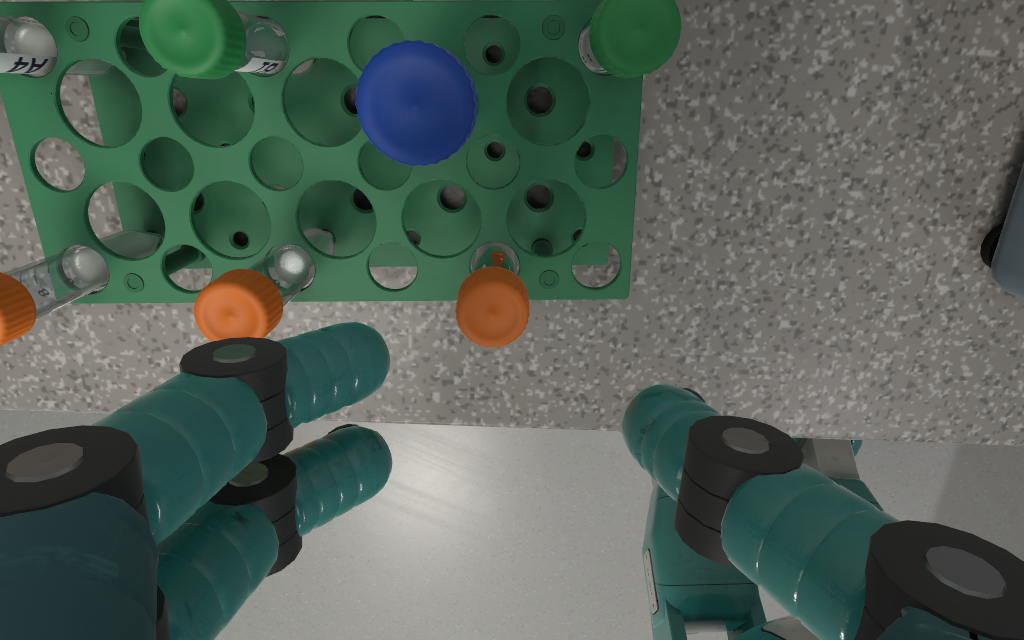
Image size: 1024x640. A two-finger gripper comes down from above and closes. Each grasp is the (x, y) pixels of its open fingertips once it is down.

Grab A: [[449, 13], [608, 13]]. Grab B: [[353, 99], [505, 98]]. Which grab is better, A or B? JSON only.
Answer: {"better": "B", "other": "finger_hits_object"}

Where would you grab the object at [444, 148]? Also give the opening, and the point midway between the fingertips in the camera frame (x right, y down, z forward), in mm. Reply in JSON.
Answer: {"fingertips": [[413, 7], [444, 191]], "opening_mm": 50, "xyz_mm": [-24, -63, 180]}

